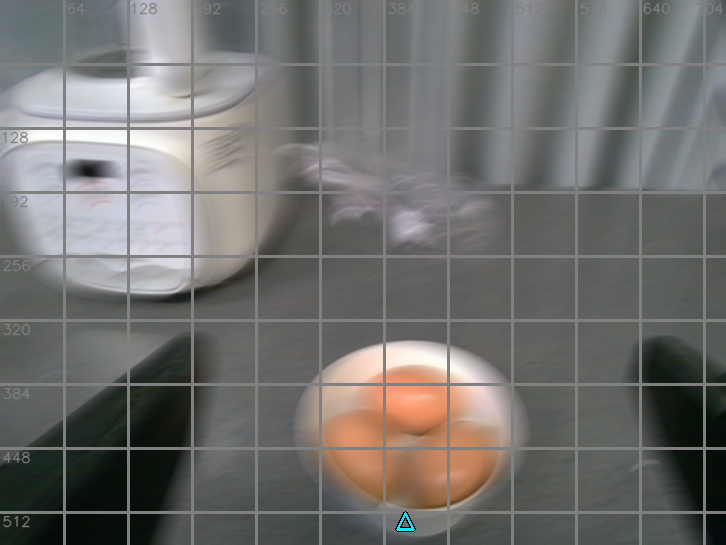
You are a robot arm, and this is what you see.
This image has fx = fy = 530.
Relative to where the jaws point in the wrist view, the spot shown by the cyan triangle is 190 millimetres down.
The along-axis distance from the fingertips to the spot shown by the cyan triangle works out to 82 millimetres.
